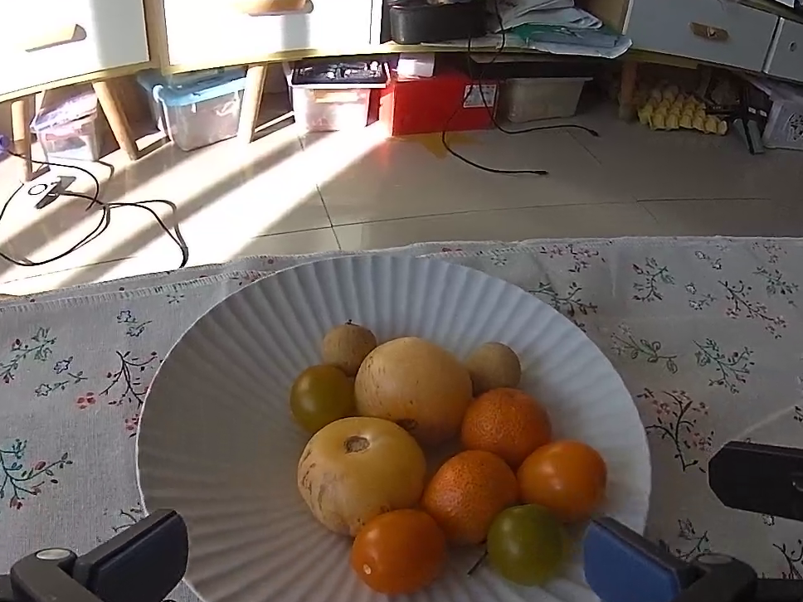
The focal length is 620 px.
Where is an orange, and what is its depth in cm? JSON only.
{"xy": [470, 488], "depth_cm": 21.8}
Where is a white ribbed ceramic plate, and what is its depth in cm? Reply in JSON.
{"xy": [221, 444], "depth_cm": 24.9}
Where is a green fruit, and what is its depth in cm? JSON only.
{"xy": [526, 536], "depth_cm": 20.3}
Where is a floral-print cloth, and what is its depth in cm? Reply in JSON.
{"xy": [14, 451], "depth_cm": 26.0}
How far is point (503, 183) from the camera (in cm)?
106.1
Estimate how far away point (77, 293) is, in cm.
33.9
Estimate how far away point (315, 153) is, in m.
1.10
